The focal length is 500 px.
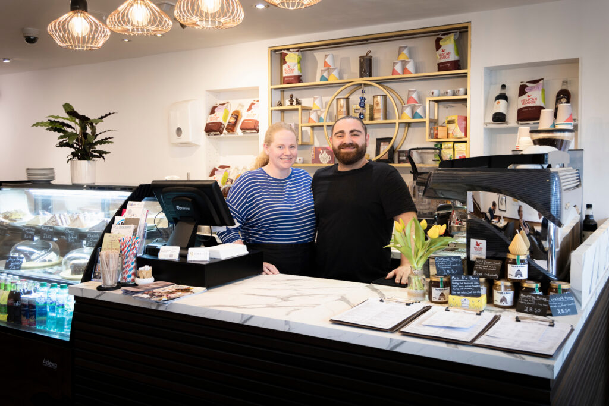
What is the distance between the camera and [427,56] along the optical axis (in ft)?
16.6

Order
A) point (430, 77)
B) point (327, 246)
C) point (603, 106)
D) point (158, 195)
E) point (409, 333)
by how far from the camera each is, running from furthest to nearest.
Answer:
point (430, 77)
point (603, 106)
point (327, 246)
point (158, 195)
point (409, 333)

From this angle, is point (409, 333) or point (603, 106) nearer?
point (409, 333)

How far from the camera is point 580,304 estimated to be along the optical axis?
172 centimetres

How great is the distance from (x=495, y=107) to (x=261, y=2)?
2.31 meters

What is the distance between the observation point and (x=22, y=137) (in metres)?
7.97

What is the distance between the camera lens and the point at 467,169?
6.48ft

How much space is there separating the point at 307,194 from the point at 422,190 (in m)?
1.82

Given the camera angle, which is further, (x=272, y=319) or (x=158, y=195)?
(x=158, y=195)

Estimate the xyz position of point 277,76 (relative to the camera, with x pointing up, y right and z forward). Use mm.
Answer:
(1454, -312, 5777)

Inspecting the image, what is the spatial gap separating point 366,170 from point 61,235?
1.81 m

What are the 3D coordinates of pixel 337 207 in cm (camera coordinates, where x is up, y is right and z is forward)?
(-2, 19, 287)

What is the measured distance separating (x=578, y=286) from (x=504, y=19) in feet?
11.4

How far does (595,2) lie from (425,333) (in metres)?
3.94

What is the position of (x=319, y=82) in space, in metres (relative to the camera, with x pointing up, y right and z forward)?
(1.29, 0.16, 5.36)

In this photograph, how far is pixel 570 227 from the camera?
2.14 m

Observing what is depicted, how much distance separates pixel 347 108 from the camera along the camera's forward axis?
5238 mm

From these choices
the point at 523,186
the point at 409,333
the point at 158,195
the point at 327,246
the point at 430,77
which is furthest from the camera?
the point at 430,77

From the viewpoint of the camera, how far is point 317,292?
2.04m

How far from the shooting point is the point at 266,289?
82.1 inches

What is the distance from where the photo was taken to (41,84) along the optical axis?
764 cm

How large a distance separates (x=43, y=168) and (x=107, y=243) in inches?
46.5

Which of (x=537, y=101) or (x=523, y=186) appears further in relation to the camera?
(x=537, y=101)
